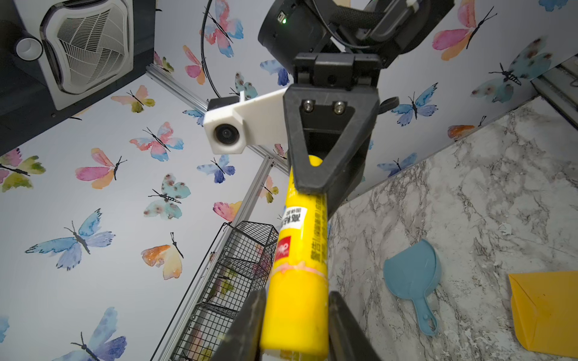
How far does the spot at x=443, y=341 lie from the point of view of this shot in meters? Answer: roughly 0.387 m
How far does the spot at x=197, y=273 lie from the point of view of this shot in meters? Answer: roughly 0.586 m
How far does the spot at x=382, y=147 lie from the point of view of this shot in meters? Answer: roughly 0.735 m
How far does the spot at x=345, y=111 lie from the point of view of this shot in meters? Answer: roughly 0.135 m
How far does the spot at x=393, y=165 lie from the point of view of this shot in meters? Answer: roughly 0.778 m
How far does the spot at x=108, y=26 lie from the point of view of this shot in meters? Answer: roughly 1.629 m
